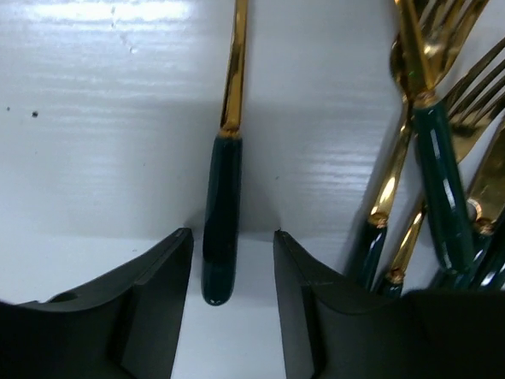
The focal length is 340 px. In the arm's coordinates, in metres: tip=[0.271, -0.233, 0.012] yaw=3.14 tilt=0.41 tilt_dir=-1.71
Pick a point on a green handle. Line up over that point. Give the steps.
Green handle: at (220, 247)
Going straight down, the gripper lands at: (229, 237)
Offset right in the picture ≈ -0.005 m
Offset up in the picture ≈ 0.002 m
Picture right, in the arm's axes = (cos(yaw), sin(yaw)) = (cos(3.14), sin(3.14)) = (-1.000, 0.002)
Picture up, in the arm's axes = (-sin(yaw), cos(yaw)) = (-0.002, -1.000)
Move = offset right × picture right + offset up × picture up = -0.005 × (-1.000, 0.002) + 0.002 × (-0.002, -1.000) = (0.005, -0.002) m
Goal = tip + move = (0.271, -0.233) + (0.005, -0.002) = (0.276, -0.235) m
Distance to move = √(0.005² + (-0.002)²) = 0.005 m
Lined up before the move (within 0.02 m)? 0.005 < 0.02, so yes
